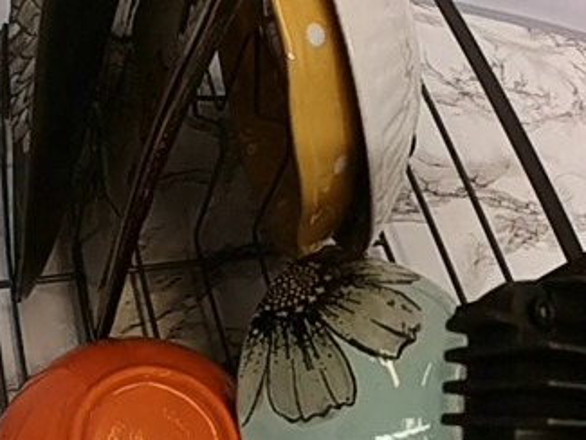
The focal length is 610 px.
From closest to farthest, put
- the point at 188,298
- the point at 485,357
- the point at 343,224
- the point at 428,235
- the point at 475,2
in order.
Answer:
the point at 485,357 → the point at 343,224 → the point at 188,298 → the point at 428,235 → the point at 475,2

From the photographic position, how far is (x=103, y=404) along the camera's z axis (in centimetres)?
18.4

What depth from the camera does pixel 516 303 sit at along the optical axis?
0.08 metres

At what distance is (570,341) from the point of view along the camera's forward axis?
0.08 metres

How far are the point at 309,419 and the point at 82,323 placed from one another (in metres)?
0.13

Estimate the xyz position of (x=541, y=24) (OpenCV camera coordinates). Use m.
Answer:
(0.274, -0.233, 0.636)

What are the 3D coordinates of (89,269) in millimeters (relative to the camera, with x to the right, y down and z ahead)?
(-98, 21, 282)

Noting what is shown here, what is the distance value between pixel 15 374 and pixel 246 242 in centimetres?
13.6

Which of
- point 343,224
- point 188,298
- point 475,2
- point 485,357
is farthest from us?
point 475,2

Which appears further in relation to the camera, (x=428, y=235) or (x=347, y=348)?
(x=428, y=235)

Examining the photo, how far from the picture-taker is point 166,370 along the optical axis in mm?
198

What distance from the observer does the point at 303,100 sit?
184mm

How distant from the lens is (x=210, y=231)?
12.51 inches

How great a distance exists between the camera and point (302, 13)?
0.18m

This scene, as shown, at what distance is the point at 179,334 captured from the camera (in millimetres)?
281

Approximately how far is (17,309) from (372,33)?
19.1 cm

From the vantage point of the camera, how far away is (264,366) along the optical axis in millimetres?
200

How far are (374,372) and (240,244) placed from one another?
15.0 cm

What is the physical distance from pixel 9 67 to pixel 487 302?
0.31 meters

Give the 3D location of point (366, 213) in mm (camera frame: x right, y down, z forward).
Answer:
(26, -2, 216)

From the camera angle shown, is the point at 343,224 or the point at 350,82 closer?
the point at 350,82

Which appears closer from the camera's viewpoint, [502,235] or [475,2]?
[502,235]

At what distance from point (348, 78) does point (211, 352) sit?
0.15m
